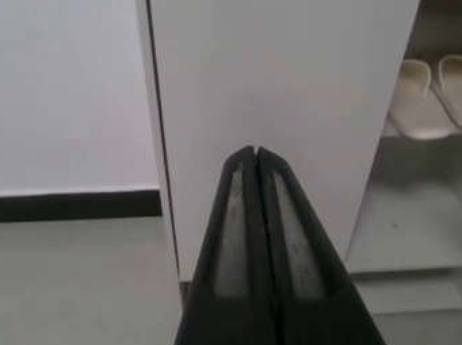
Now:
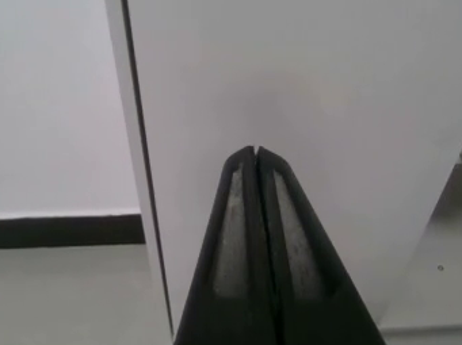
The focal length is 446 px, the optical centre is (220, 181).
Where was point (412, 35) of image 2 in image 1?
[342, 42]
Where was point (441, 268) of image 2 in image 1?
[394, 225]
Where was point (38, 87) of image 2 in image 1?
[68, 82]
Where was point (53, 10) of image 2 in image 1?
[83, 21]
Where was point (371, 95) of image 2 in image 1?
[319, 82]
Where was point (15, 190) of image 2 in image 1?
[45, 169]
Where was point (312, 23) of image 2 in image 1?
[275, 35]
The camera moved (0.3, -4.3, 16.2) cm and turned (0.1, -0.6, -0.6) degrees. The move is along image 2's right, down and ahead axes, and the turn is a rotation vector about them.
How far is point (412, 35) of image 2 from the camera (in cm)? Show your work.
Match in image 1: (342, 42)
Lens distortion: small
With the camera's turn undone = (342, 42) rotated by (-0.1, 0.6, 0.6) degrees = (348, 44)
Shift in x = 348 − 412 = -64 px
Pixels from centre = 348 − 220 = 128 px
Depth = (focal length × move right − pixels from centre × move ahead) ÷ shift = (446 × 0.3 − 128 × 16.2) ÷ (-64) = (133.8 − 2073.6) ÷ (-64) = -1939.8 ÷ (-64) = 30.3 cm
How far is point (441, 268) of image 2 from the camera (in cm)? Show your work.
Match in image 1: (394, 225)
Lens distortion: small
With the camera's turn undone = (394, 225) rotated by (-0.1, 0.6, 0.6) degrees = (399, 228)
Shift in x = 399 − 441 = -42 px
Pixels from centre = 399 − 220 = 179 px
Depth = (focal length × move right − pixels from centre × move ahead) ÷ shift = (446 × 0.3 − 179 × 16.2) ÷ (-42) = (133.8 − 2899.8) ÷ (-42) = -2766 ÷ (-42) = 65.9 cm
